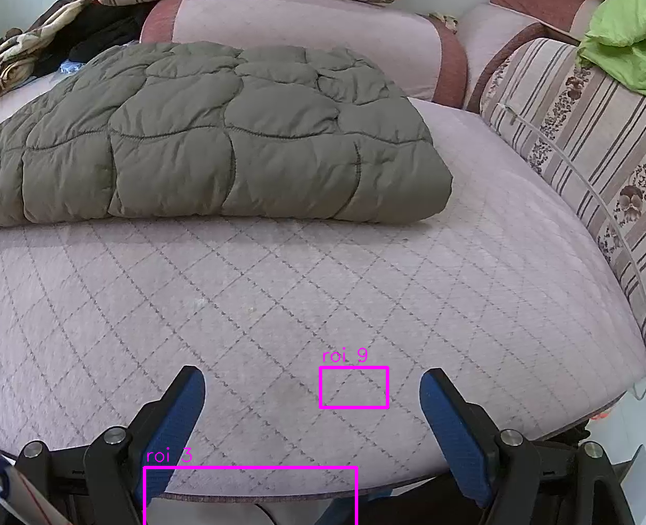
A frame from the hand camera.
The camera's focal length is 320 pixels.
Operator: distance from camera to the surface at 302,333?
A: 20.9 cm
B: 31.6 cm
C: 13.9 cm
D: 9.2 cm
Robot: A
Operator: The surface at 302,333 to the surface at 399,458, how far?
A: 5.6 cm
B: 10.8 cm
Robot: B
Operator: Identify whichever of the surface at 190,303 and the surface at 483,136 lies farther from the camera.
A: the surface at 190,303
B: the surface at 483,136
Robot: B
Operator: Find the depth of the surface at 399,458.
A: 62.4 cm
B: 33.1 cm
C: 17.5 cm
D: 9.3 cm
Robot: C
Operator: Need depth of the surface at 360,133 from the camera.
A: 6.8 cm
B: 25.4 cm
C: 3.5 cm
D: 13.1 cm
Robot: B
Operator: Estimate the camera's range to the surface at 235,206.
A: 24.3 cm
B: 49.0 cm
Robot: A
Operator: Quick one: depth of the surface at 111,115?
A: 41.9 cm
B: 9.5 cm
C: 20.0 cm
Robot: C
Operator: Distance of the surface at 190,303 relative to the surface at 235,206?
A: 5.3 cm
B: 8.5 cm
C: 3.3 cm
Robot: B
